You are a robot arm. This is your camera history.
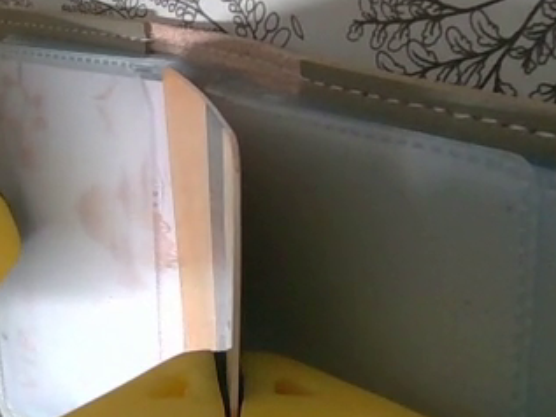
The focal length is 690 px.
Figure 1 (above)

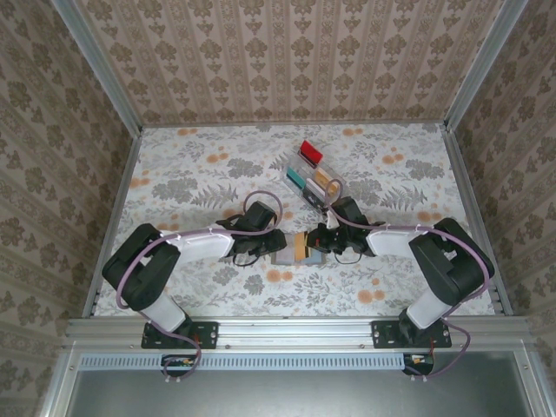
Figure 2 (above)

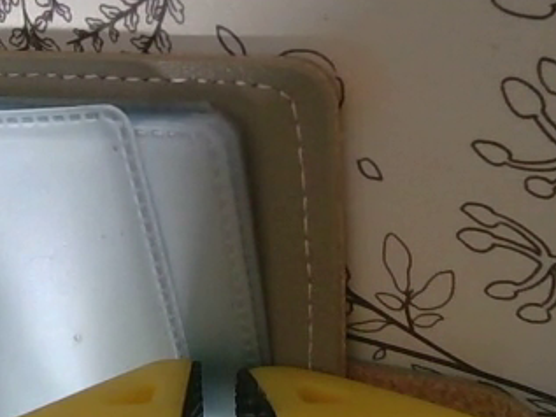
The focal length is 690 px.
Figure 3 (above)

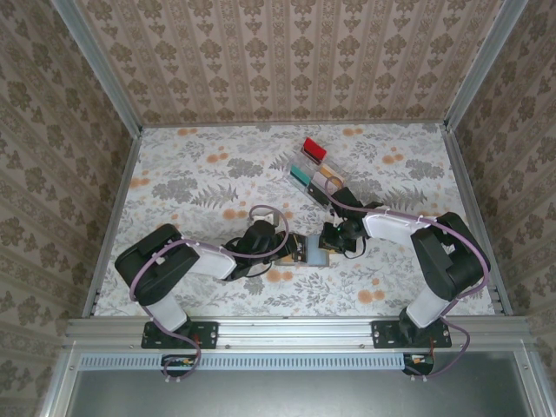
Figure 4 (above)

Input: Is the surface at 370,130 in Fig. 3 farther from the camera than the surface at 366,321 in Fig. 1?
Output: no
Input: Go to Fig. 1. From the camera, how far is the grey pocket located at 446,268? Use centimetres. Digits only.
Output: 8.6
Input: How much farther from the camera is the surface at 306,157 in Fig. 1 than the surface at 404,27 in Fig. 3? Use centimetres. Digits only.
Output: 2.9
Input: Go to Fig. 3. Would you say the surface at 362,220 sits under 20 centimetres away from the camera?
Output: yes
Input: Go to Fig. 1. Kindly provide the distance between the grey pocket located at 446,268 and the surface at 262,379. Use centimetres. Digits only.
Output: 2.6
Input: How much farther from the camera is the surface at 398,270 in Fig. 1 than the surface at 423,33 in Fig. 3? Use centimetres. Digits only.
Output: 2.3
